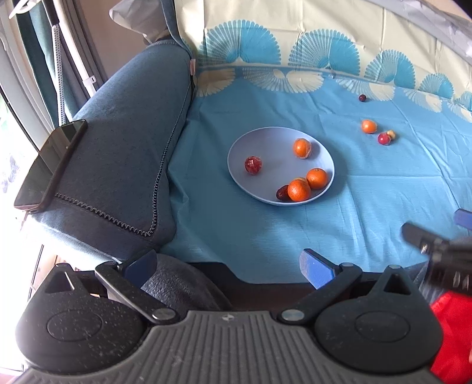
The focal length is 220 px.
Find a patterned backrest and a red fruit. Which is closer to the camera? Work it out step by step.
Patterned backrest: pixel (295, 44), depth ≈ 56.2 cm
Red fruit: pixel (253, 164), depth ≈ 38.3 cm
Compare the depths: 38.3 < 56.2
Closer to the camera: red fruit
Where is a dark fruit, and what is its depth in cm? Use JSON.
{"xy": [282, 193], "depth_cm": 34.7}
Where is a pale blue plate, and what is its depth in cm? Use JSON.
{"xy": [277, 142], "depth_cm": 43.6}
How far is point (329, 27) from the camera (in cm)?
50.2
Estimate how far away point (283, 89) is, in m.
0.591
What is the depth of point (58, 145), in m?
0.240
